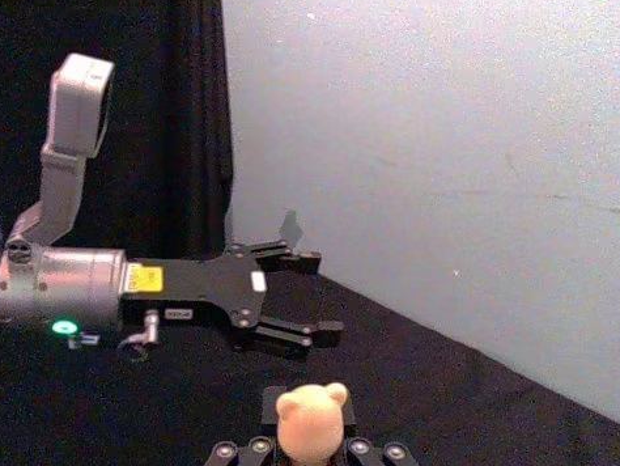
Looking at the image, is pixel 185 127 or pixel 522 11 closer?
pixel 522 11

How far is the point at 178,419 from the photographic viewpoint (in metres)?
0.418

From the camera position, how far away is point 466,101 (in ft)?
1.773

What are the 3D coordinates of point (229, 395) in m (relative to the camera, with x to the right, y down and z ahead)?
(-0.072, 0.146, 0.457)

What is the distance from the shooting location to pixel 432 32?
1.849ft

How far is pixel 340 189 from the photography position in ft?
2.394

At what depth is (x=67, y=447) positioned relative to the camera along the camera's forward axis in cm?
37.6

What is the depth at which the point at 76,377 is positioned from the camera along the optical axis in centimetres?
46.8

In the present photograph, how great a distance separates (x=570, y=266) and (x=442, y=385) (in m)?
0.158

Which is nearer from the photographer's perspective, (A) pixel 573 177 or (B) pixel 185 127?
(A) pixel 573 177

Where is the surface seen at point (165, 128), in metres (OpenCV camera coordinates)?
(-0.279, -0.201, 0.981)

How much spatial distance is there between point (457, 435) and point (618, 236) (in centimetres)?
21.0

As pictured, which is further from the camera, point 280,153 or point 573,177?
point 280,153

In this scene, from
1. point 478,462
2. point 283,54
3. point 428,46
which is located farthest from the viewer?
point 283,54

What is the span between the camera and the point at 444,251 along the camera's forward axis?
0.590m

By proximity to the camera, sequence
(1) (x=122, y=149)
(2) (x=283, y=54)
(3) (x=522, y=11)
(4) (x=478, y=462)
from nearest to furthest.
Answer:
(4) (x=478, y=462)
(3) (x=522, y=11)
(2) (x=283, y=54)
(1) (x=122, y=149)

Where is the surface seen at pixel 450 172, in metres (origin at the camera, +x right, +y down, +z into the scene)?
(0.152, -0.066, 0.567)

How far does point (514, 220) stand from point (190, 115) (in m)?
0.645

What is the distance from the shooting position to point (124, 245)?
0.990m

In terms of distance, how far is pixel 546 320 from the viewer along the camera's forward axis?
0.496 metres

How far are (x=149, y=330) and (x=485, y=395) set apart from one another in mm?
315

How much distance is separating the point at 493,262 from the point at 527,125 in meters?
0.140
